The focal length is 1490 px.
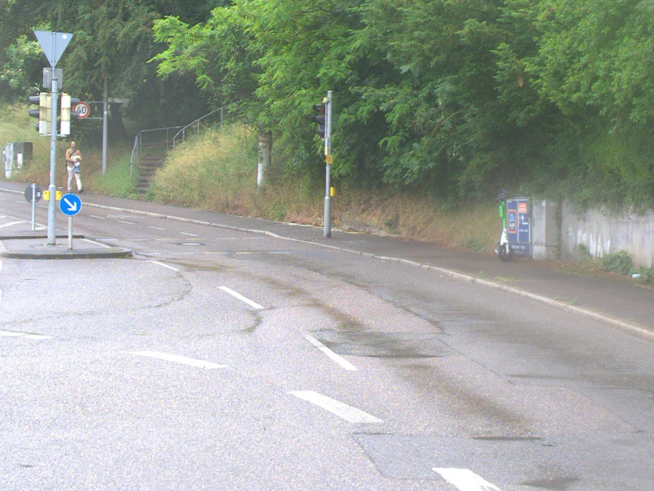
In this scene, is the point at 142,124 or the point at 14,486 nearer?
the point at 14,486

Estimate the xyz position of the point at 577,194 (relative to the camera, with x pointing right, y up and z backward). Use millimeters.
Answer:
(4429, 903, -26385)

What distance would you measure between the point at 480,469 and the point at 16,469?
2667 mm

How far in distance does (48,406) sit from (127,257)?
17056 mm

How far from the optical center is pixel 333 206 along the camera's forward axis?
3833 centimetres

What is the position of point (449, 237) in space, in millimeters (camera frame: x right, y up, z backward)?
(2673, 168, -32496)

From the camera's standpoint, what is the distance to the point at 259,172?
4393 centimetres

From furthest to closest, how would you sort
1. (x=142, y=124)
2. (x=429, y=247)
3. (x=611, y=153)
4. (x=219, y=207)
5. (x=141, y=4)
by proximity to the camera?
(x=142, y=124), (x=141, y=4), (x=219, y=207), (x=429, y=247), (x=611, y=153)

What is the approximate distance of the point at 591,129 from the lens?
79.7ft

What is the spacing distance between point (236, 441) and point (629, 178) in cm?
1572

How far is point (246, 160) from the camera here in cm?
4426

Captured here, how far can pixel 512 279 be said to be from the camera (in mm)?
22945

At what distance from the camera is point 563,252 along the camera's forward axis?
2667cm

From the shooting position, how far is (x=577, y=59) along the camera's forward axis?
21041 millimetres

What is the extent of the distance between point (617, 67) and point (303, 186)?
20.8 m

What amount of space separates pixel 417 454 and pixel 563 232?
18071mm

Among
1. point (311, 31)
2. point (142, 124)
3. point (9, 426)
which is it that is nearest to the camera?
point (9, 426)

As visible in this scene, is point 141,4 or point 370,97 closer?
point 370,97

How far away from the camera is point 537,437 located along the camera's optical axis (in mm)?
9907

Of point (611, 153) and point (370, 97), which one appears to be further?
point (370, 97)

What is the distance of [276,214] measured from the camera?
40.8m

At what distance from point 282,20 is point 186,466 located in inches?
1041

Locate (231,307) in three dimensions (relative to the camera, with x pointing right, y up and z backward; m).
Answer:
(-1.20, -0.77, -18.56)
